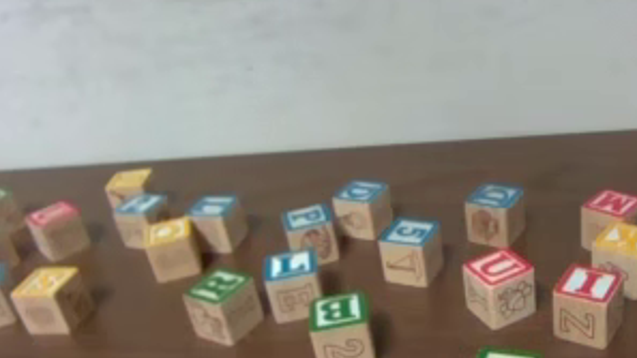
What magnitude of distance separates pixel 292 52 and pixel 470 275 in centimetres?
31.2

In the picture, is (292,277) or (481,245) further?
(481,245)

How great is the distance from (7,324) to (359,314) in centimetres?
24.8

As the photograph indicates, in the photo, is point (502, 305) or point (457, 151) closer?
point (502, 305)

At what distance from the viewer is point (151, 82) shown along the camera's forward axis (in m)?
0.669

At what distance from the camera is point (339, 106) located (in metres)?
0.634

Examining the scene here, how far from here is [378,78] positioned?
0.614 metres

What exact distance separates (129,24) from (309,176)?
0.203 metres

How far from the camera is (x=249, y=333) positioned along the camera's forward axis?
417 mm

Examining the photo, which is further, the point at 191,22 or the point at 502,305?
the point at 191,22

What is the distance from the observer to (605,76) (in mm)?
562

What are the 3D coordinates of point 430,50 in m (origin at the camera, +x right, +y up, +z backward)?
(0.095, 0.108, -0.591)

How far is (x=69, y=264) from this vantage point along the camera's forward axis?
543 millimetres

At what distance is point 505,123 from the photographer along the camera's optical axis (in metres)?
0.602

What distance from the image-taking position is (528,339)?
358 millimetres

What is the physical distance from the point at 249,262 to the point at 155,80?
0.805ft

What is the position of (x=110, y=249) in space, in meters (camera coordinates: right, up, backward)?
(-0.151, -0.054, -0.552)

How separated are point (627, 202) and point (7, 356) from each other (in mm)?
387

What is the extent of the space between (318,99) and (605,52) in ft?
0.821

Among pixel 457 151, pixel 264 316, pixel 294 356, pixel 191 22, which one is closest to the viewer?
pixel 294 356

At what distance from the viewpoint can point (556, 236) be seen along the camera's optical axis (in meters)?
0.444

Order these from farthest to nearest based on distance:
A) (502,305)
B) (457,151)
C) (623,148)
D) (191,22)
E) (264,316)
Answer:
(191,22) > (457,151) > (623,148) > (264,316) > (502,305)

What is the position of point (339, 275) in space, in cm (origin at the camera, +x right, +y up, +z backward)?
(1.5, -6.3, -45.3)
